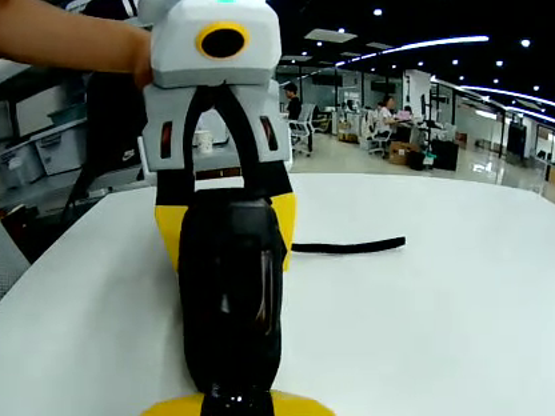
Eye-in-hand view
The picture puts pixel [298, 411] at a depth of 0.079m.
The z-distance from the camera to pixel [276, 384] is 0.124m.
Between pixel [266, 132] and pixel [462, 170], the one more in the foreground is pixel [266, 132].
Given pixel [43, 399] and pixel [326, 191], the farther one from the lens is pixel [326, 191].
Along the camera's viewing axis, pixel [338, 398] is 0.116m out.
The straight-line distance between pixel [338, 398] and pixel [326, 191] is 0.335m.
